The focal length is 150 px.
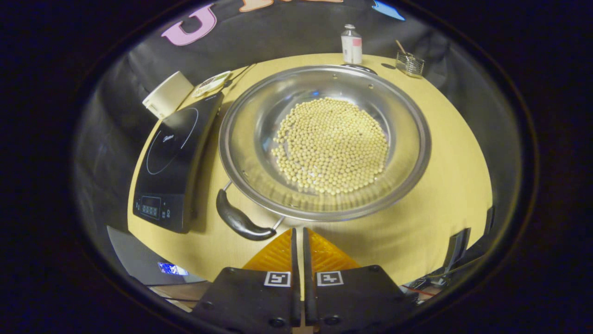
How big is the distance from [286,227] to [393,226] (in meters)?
0.146

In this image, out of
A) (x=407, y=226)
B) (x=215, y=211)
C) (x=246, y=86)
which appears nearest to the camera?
(x=407, y=226)

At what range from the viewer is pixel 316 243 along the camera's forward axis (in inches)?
4.37

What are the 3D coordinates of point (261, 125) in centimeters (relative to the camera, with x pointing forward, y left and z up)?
(24.7, 6.4, 9.2)

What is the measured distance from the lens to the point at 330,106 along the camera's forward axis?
9.99 inches

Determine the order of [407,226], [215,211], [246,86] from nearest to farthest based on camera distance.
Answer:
1. [407,226]
2. [215,211]
3. [246,86]

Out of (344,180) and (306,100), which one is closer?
(344,180)

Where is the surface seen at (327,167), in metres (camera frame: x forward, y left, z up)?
(0.208, -0.043, 0.005)

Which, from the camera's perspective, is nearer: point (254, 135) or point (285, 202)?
point (285, 202)

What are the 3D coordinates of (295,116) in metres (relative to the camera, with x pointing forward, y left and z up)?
(0.256, 0.003, 0.112)

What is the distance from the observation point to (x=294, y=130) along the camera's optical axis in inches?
9.56

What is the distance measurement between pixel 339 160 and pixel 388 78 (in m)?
0.358

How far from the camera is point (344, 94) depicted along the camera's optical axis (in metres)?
0.242

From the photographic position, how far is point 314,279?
62 mm

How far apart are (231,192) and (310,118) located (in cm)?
19.8

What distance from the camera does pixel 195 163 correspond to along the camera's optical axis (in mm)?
219

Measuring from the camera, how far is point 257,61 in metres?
0.446

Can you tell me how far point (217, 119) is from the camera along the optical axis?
31.0cm

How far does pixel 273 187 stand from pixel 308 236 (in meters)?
0.087

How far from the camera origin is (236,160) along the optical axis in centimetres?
18.8

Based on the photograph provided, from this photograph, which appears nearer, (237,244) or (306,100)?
(237,244)

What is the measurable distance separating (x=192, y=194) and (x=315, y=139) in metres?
0.231

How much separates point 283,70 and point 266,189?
25.4 centimetres
